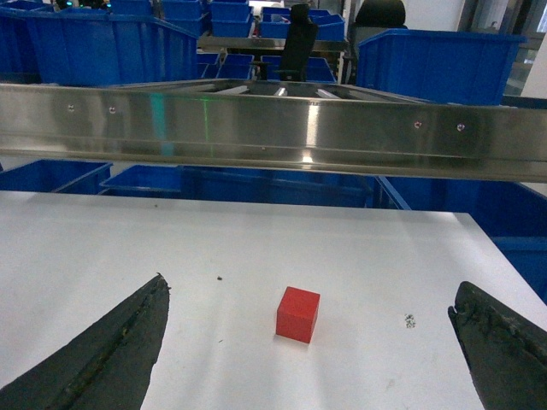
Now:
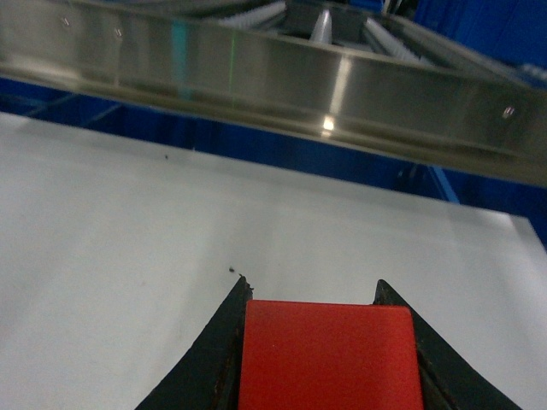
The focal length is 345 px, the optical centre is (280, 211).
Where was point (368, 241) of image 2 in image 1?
[334, 244]
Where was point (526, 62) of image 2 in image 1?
[449, 102]
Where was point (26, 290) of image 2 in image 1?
[44, 314]
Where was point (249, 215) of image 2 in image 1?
[231, 238]
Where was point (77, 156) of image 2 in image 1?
[79, 214]
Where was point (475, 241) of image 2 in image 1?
[426, 234]
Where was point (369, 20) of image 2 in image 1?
[320, 90]
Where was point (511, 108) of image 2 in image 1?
[419, 121]
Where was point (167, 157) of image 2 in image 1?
[156, 206]
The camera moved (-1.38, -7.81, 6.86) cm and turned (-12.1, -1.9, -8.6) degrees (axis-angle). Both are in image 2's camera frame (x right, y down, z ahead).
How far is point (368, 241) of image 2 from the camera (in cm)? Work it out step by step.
In image 1: (334, 244)
Lens distortion: small
Corrected for the turn = (334, 244) rotated by (12.1, 1.9, 8.6) degrees = (346, 180)
Disparity in y = 180 - 241 = -61 px
Pixels from centre = 180 - 211 = -31 px
Depth = (focal length * move down - pixels from centre * move ahead) / disparity = (345 * (-7.81) - (-31) * 6.86) / (-61) = (-2694.45 - (-212.66)) / (-61) = -2481.79 / (-61) = 40.7 cm
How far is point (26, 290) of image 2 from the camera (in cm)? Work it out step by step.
In image 1: (44, 314)
Lens distortion: small
Corrected for the turn = (44, 314) rotated by (12.1, 1.9, 8.6) degrees = (60, 204)
Disparity in y = 204 - 290 = -86 px
Pixels from centre = 204 - 211 = -7 px
Depth = (focal length * move down - pixels from centre * move ahead) / disparity = (345 * (-7.81) - (-7) * 6.86) / (-86) = (-2694.45 - (-48.02)) / (-86) = -2646.43 / (-86) = 30.8 cm
